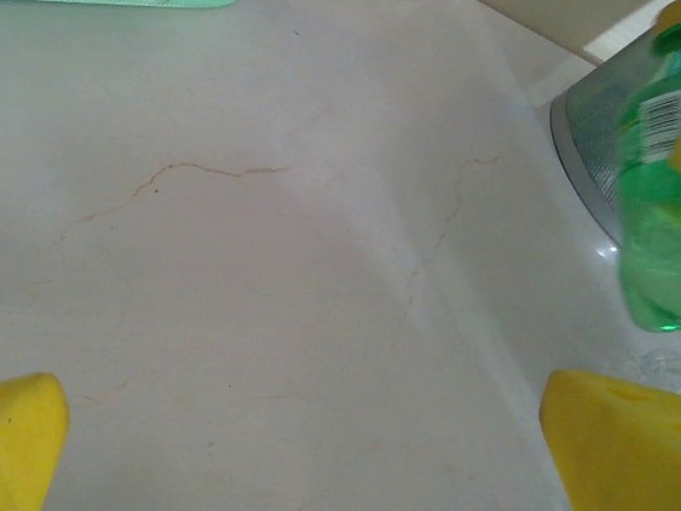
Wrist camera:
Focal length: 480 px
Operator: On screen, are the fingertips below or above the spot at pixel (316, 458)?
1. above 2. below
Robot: 1
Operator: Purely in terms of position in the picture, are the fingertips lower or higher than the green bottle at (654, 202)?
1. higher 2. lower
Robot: 2
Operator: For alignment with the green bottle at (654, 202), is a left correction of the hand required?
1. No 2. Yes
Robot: 1
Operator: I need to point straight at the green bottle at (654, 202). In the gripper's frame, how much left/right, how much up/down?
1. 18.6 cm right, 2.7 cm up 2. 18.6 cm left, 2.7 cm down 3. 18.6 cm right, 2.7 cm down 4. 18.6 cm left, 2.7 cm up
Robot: 3
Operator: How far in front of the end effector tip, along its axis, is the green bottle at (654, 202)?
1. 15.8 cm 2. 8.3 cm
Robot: 1
